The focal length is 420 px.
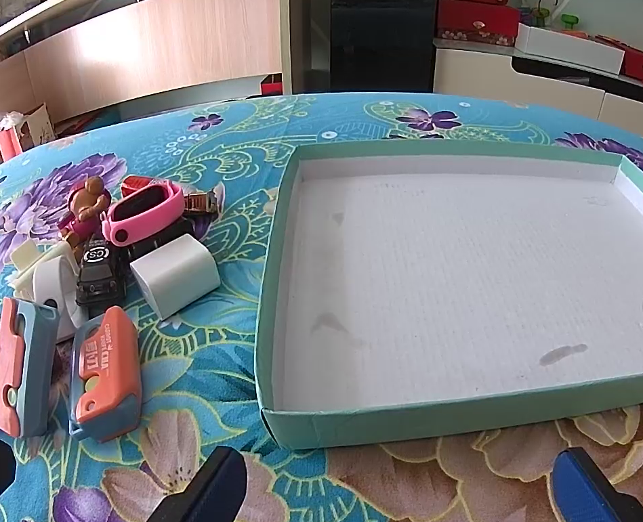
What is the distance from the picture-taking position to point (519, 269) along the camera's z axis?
229mm

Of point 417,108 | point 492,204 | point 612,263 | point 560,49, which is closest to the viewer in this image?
point 612,263

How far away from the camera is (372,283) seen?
0.231m

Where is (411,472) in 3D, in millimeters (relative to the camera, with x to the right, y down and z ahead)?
(34, 83, 146)

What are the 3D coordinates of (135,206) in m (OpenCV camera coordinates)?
(-0.132, -0.042, 0.273)

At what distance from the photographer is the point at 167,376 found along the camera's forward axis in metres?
0.195

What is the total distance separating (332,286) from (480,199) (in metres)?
0.141

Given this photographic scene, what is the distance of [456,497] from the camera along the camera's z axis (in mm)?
134

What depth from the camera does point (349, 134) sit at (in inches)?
15.60

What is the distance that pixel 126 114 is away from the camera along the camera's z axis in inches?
66.97

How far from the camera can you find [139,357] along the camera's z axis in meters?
0.207

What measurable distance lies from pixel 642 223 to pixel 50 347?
413 millimetres

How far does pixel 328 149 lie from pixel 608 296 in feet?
0.742

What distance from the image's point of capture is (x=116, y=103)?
1.503m

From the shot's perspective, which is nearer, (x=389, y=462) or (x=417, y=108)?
(x=389, y=462)

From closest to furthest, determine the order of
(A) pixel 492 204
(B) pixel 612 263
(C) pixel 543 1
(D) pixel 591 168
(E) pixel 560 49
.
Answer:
(B) pixel 612 263
(A) pixel 492 204
(D) pixel 591 168
(E) pixel 560 49
(C) pixel 543 1

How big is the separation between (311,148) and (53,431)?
26.0cm

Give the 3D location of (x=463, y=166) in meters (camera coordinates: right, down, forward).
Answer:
(0.112, -0.080, 0.321)

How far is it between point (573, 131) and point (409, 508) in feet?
1.459

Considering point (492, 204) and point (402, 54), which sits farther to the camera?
point (402, 54)

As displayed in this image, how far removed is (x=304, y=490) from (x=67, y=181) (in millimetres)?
436

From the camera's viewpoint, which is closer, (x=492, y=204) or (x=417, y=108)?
(x=492, y=204)

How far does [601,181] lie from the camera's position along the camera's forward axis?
0.313m
